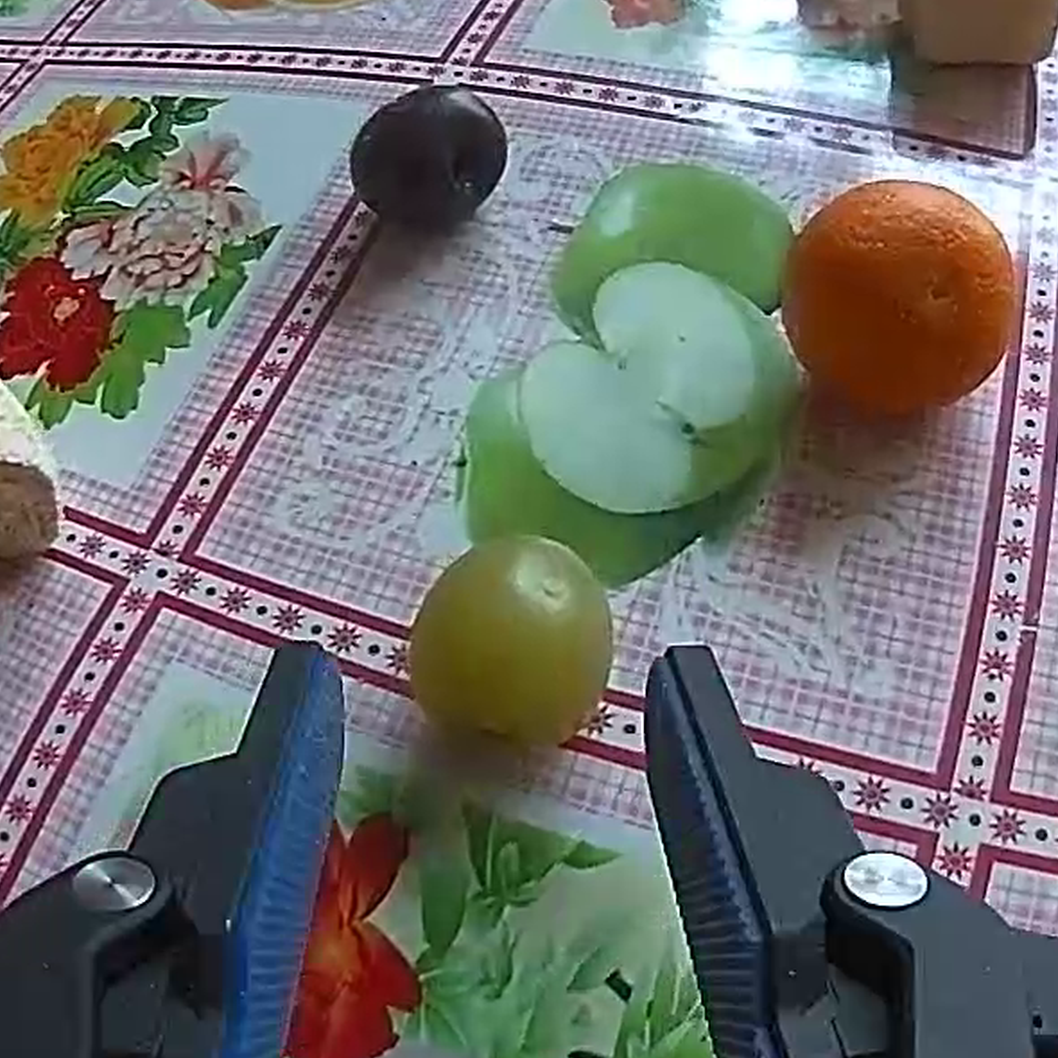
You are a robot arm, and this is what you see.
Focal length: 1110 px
If you widened the canvas to add room next to the dark round plum-like fruit at x=427, y=155 on the side away from the large orange at x=895, y=284, which edge would you extend, left or right?

left

In the camera image, which way should you not move to go from the green fruit at x=506, y=657 toward the large orange at x=895, y=284, left or right?

left

Using a heat-style depth colormap where near is light and far is dark, would the green fruit at x=506, y=657 or the dark round plum-like fruit at x=427, y=155 be the darker patch? Answer the dark round plum-like fruit at x=427, y=155 or the green fruit at x=506, y=657.

the dark round plum-like fruit

If depth is the z coordinate along the optical axis, pointing away from the lens, is the depth of the dark round plum-like fruit at x=427, y=155 lower than that of the green fruit at x=506, y=657?

no

